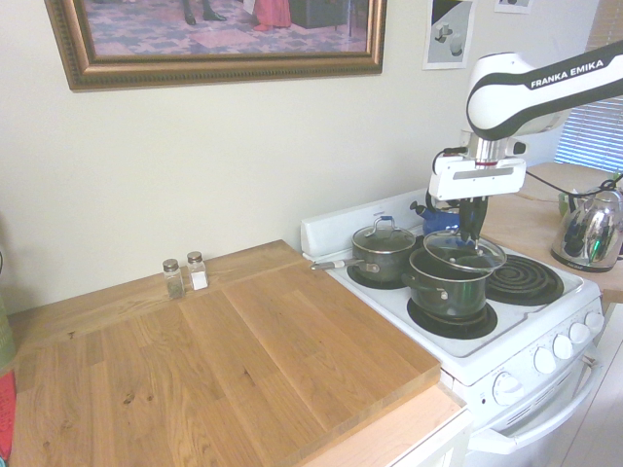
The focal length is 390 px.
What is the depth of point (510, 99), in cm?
54.7
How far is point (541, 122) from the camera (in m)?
0.59
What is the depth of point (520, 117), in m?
0.55
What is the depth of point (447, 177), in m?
0.72
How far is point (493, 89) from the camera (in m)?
0.56
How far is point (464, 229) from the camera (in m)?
0.80
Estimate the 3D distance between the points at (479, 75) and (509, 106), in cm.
15.0
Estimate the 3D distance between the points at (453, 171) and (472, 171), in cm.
4.5
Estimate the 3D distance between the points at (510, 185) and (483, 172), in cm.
7.2
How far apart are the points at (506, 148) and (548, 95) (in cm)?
20.2
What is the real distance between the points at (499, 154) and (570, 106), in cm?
20.3
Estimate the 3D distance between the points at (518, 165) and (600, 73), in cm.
30.0
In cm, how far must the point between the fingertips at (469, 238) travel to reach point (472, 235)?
1.0
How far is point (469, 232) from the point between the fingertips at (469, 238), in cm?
2.6
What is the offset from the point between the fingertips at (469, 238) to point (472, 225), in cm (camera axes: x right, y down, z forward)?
-0.4, -2.8, -2.4
